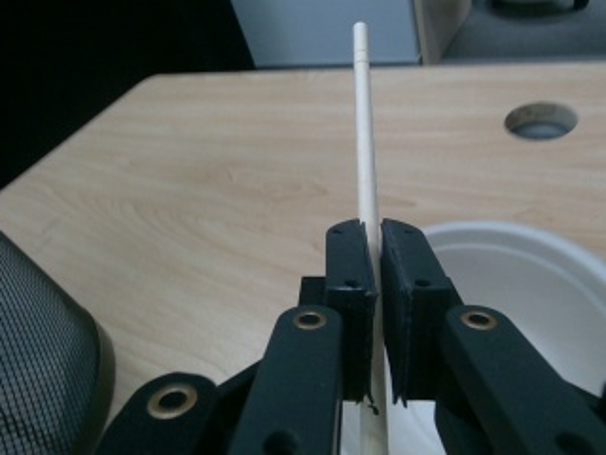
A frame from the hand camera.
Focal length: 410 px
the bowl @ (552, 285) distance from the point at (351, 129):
23.7 centimeters
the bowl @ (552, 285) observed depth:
17.1 centimeters
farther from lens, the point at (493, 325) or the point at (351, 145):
the point at (351, 145)
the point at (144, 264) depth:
33.4 centimeters
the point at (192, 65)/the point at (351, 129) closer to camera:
the point at (351, 129)
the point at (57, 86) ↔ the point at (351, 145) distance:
134.6 centimeters
